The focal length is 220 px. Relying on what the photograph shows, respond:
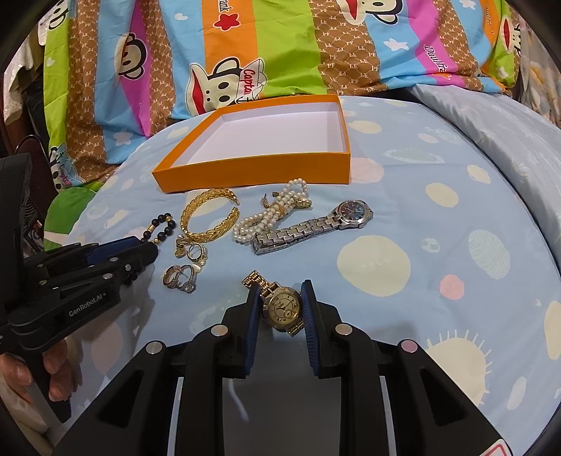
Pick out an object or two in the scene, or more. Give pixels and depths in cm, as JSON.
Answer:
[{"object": "gold watch", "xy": [282, 307], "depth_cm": 10.6}]

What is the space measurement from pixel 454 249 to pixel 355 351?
123mm

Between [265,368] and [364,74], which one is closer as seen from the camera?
[265,368]

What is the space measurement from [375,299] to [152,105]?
0.71 meters

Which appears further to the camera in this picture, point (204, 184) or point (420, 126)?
point (420, 126)

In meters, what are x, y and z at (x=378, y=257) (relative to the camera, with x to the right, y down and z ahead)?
(0.064, 0.014, 0.133)

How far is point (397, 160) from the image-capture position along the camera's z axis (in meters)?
0.20

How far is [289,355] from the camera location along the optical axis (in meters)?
0.11

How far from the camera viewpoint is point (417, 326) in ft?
0.33

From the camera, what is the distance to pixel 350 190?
0.18 meters

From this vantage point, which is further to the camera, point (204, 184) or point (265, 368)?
point (204, 184)

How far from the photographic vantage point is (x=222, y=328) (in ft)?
0.24

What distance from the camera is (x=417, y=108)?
30.9 cm

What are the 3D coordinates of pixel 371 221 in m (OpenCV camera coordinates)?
(0.067, -0.011, 0.154)

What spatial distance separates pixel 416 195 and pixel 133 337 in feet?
0.85

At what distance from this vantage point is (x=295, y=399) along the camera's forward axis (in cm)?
9.0

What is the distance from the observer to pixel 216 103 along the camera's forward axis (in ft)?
1.46

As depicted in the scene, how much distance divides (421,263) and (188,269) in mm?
169
